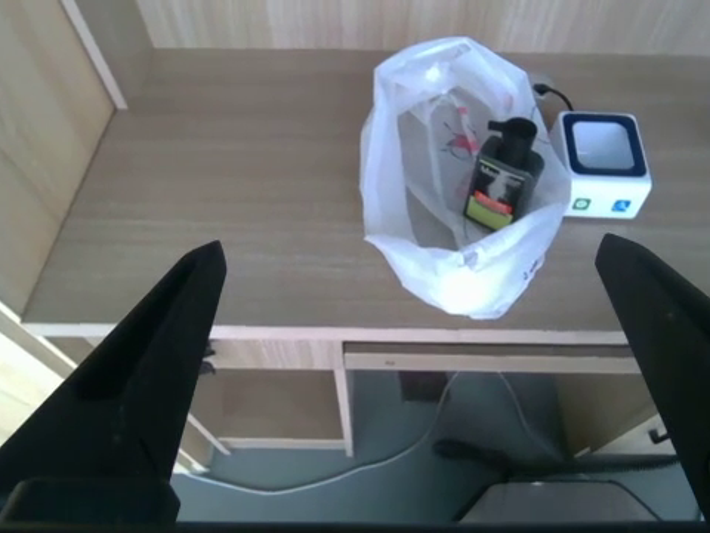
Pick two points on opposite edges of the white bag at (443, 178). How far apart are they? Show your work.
Real size: about 21.3 cm
Endpoints: (361, 178), (568, 178)
Apparent size = 568 - 361 = 207 px
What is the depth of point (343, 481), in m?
1.04
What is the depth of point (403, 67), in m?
0.53
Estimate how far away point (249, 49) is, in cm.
72.0
